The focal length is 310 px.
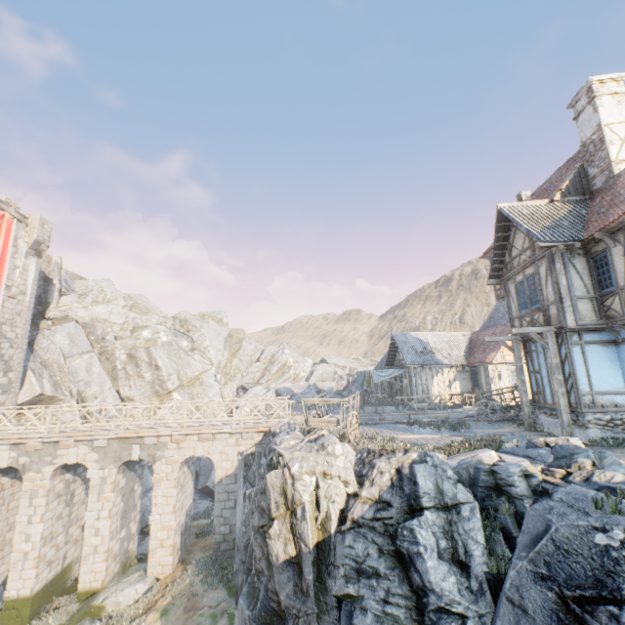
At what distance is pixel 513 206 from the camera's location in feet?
46.6

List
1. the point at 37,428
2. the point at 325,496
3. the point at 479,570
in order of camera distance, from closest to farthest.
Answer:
the point at 479,570, the point at 325,496, the point at 37,428

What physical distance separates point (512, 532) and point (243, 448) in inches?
512

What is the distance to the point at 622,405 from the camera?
35.7 ft

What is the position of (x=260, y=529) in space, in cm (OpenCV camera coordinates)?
(-166, 692, 995)

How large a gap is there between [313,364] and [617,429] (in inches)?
1339

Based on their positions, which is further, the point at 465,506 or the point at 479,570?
the point at 465,506

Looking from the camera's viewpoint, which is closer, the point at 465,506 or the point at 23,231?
the point at 465,506

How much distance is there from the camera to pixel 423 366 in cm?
2556

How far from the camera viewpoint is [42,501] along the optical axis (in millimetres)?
15047

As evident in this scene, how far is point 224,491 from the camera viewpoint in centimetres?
1612

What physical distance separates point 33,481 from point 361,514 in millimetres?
16967

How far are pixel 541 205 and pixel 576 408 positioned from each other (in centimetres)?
873

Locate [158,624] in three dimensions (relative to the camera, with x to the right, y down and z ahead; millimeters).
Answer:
(-5910, 11989, 12008)

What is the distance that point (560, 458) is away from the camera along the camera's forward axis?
25.5 feet

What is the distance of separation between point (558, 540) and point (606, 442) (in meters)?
7.35

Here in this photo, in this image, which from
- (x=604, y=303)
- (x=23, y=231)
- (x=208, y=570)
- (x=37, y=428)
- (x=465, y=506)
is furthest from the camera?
(x=23, y=231)

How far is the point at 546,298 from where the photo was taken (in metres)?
12.2

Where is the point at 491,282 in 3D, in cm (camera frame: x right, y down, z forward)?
(915, -152, 1596)

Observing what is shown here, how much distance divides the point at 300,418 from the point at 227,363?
66.4 feet

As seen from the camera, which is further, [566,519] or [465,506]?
[465,506]

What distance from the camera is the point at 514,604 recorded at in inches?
203

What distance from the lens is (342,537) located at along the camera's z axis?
723 cm
